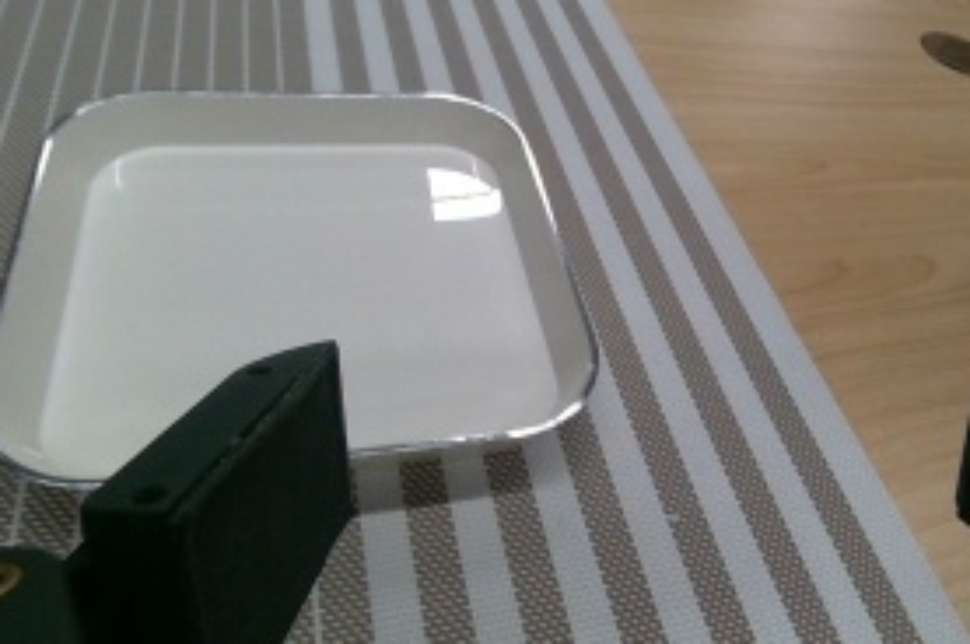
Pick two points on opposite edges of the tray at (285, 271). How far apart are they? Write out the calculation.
Actual span ≈ 15.1 cm
Edges: (2, 301), (559, 243)
Apparent span = √((559 - 2)² + (301 - 243)²) = 560 px
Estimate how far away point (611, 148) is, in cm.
31.3
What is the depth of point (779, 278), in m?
0.282
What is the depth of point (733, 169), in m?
0.322
